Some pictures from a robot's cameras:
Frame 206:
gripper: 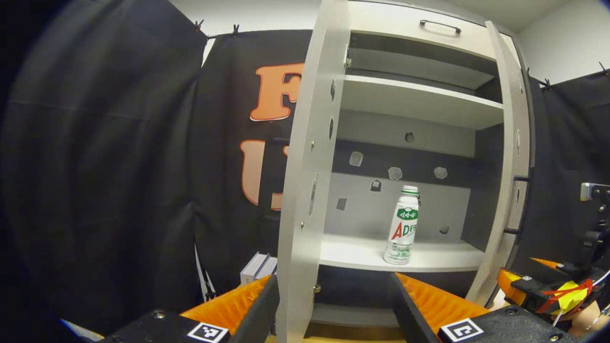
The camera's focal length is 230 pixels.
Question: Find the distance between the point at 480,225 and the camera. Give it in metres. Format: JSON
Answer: {"result_m": 0.511}

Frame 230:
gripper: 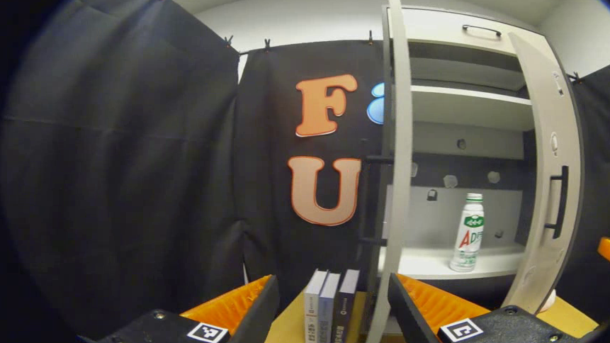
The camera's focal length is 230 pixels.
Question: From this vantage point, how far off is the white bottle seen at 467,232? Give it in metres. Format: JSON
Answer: {"result_m": 0.363}

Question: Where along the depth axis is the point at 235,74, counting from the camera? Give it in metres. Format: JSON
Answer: {"result_m": 1.045}

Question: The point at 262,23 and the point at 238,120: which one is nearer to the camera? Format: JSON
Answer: {"result": "point at 238,120"}

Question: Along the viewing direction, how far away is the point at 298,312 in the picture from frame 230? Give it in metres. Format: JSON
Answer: {"result_m": 0.633}

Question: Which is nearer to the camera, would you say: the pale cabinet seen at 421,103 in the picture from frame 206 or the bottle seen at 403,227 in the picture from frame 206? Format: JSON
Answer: {"result": "bottle"}

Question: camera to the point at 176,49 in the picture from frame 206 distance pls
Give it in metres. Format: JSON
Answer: {"result_m": 0.763}

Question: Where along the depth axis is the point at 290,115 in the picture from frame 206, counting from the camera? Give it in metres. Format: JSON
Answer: {"result_m": 0.876}

